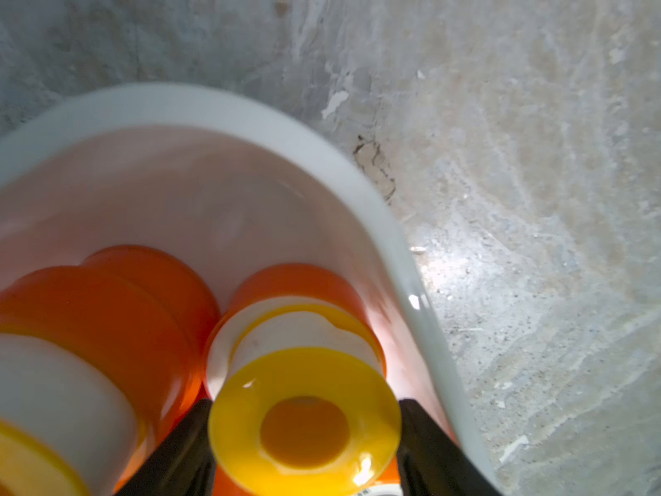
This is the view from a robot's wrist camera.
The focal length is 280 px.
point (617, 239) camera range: 13.3 cm.
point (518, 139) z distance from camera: 11.8 cm.
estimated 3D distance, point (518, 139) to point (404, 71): 5.3 cm.
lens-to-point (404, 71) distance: 10.7 cm.
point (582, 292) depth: 14.1 cm.
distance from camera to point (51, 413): 5.7 cm.
